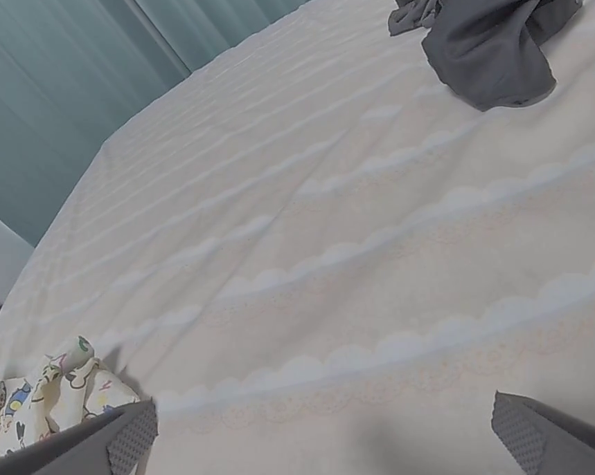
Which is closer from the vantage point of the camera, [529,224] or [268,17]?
[529,224]

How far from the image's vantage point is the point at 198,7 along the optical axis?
1270 mm

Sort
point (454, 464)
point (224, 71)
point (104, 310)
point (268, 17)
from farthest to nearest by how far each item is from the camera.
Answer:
point (268, 17) → point (224, 71) → point (104, 310) → point (454, 464)

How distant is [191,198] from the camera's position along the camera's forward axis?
44.1 centimetres

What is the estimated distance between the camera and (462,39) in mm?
236

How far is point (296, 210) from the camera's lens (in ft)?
0.962

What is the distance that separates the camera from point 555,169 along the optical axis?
18.1cm

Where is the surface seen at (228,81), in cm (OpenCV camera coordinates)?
(-16.3, -36.5, 79.3)

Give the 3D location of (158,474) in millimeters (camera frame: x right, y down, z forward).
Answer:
(-91, 153, 200)

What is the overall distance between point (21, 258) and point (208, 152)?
2247 mm

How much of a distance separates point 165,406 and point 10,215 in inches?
98.26

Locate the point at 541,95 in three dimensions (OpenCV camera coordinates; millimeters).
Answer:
(181, -105, 222)

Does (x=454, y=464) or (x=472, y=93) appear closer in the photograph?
(x=454, y=464)

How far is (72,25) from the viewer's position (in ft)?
4.177

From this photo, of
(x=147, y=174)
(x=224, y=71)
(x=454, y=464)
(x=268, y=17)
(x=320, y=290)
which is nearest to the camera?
(x=454, y=464)

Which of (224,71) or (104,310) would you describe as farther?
(224,71)

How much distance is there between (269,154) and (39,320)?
1.447ft

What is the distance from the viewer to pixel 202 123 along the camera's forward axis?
65.5 centimetres

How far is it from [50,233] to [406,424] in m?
0.997

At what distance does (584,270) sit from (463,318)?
0.211 feet

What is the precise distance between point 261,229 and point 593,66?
30.5 centimetres

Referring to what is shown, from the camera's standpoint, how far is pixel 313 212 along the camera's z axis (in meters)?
0.279

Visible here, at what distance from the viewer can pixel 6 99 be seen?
57.77 inches
